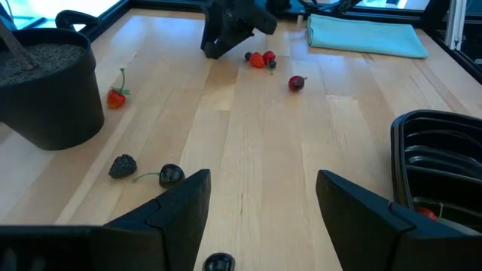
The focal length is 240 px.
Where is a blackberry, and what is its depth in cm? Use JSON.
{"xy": [123, 168], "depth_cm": 24.6}
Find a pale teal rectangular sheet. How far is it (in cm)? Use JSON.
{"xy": [349, 35], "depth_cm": 50.0}
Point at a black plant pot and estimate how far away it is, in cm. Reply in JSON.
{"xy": [50, 105], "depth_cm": 22.9}
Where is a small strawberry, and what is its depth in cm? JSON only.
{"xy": [116, 95], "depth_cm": 32.4}
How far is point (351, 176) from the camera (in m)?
0.27
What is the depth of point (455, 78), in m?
0.43
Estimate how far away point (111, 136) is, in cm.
29.3
